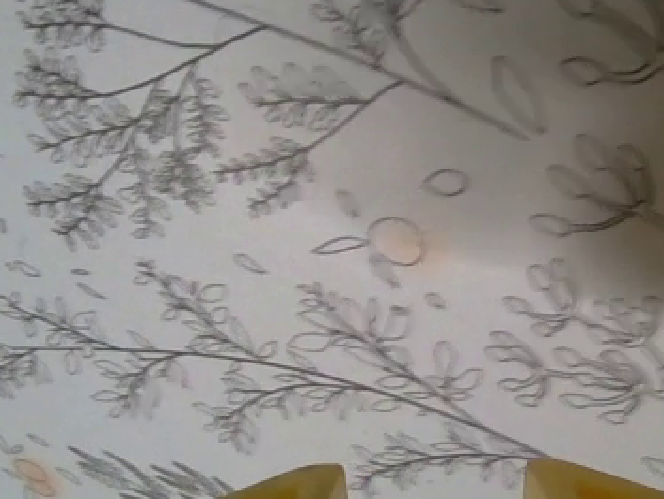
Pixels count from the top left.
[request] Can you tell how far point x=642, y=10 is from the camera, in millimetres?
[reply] 80 millimetres
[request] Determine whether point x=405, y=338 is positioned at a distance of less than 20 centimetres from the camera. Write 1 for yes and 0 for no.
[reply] 1
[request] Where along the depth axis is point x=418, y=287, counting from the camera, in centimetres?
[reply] 12 centimetres
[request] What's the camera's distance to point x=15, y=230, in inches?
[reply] 6 inches
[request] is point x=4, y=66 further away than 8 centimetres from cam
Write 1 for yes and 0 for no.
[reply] 1
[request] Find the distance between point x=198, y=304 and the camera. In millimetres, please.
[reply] 137 millimetres
